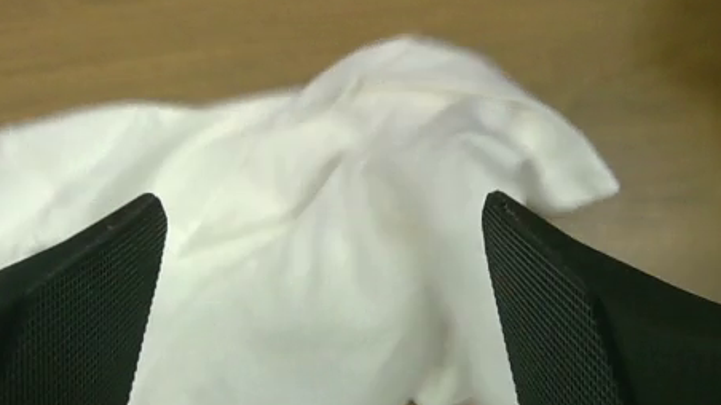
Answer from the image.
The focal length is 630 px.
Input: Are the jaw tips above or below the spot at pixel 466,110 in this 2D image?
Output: below
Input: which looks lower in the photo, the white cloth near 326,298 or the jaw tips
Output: the white cloth near 326,298
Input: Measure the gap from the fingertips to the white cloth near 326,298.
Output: about 243 millimetres
